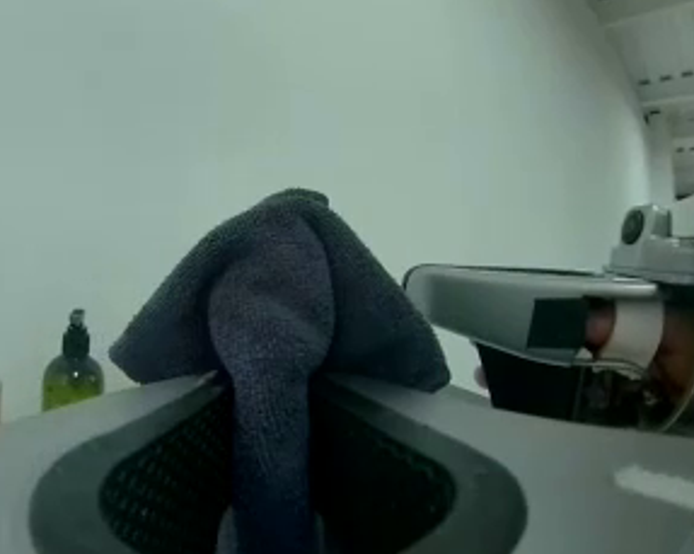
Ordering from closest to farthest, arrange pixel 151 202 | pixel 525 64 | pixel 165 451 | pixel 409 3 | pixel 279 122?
pixel 165 451 < pixel 151 202 < pixel 279 122 < pixel 409 3 < pixel 525 64

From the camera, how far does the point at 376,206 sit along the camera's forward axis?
2.007ft

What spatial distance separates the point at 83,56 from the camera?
28.3 cm

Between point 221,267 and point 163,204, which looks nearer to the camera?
point 221,267

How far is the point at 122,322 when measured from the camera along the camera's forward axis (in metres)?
0.36

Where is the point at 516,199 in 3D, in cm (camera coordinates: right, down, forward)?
(47.2, -19.7, 98.8)

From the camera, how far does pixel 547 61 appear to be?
1.19 meters

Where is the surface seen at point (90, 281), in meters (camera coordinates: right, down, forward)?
(-0.270, 0.016, 0.332)

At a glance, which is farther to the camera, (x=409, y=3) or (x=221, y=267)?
(x=409, y=3)

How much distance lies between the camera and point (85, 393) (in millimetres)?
275

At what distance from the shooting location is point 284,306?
10.4 cm

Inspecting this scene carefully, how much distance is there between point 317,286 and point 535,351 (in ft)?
0.32

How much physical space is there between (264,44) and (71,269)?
397 mm

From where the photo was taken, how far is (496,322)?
0.15 m

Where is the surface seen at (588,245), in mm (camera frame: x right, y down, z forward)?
(1066, -98, 1542)

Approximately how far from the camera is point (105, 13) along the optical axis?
0.941ft

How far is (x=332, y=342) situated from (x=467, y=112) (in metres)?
0.84

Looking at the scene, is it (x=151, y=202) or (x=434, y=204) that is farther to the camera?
(x=434, y=204)

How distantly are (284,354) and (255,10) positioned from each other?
0.52m

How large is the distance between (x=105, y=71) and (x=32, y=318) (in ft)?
0.94

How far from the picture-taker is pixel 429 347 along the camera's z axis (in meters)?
0.12

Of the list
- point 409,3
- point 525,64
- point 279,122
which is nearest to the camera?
point 279,122

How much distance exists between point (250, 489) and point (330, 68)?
0.58 meters
